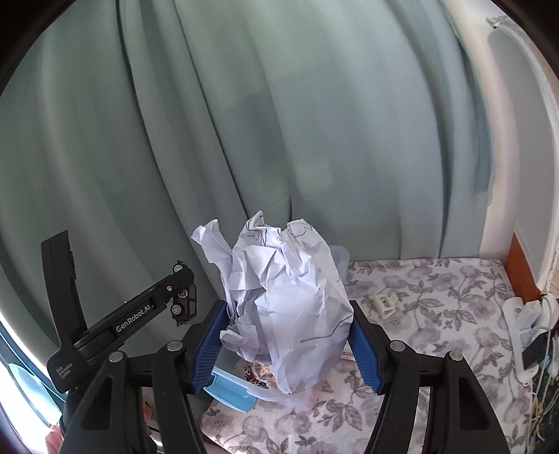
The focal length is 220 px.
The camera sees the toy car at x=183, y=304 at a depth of 0.193 meters.
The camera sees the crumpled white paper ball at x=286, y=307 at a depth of 0.091 meters.
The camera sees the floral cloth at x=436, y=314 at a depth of 0.348 meters.
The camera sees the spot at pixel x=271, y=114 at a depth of 0.414 meters.
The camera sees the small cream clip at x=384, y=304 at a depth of 0.426 meters.
